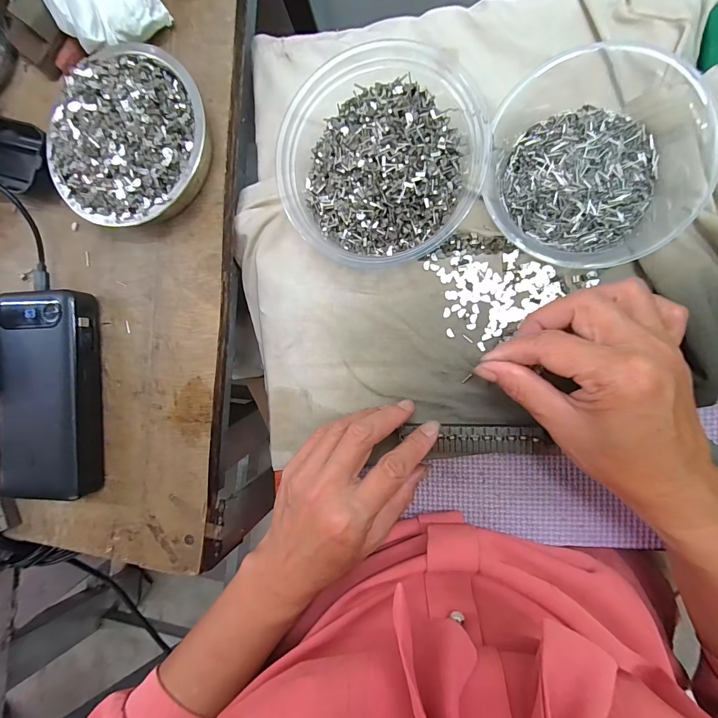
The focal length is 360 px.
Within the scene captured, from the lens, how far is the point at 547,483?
25.3 cm

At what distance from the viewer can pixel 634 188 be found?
22.5 centimetres

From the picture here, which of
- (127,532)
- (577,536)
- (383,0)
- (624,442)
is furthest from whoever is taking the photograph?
(383,0)

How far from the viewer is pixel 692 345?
0.706ft

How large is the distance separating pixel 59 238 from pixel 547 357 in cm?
36.7

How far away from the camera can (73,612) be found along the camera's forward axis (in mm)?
856

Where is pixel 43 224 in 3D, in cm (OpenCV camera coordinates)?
(-25.0, -10.7, 28.7)

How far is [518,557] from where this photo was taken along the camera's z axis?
238 millimetres

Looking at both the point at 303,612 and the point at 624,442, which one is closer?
the point at 624,442

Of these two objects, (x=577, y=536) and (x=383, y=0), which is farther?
(x=383, y=0)

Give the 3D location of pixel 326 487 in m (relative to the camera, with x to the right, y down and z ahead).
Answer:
(-0.019, 0.074, 0.209)

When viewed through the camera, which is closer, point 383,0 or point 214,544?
point 214,544

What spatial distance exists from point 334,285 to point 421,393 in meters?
0.105

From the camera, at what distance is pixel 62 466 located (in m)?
0.265

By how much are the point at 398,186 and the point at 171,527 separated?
0.294 metres

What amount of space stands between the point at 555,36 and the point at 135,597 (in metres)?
1.500

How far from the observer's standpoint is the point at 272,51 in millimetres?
300

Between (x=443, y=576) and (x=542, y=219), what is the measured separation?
24.9 cm

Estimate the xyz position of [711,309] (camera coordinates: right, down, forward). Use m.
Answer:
(0.204, -0.029, 0.210)

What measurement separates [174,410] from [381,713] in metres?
0.222

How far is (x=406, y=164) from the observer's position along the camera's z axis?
23.0 cm

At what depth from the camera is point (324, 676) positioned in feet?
0.566

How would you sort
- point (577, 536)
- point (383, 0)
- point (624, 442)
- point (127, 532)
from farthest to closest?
point (383, 0)
point (127, 532)
point (577, 536)
point (624, 442)
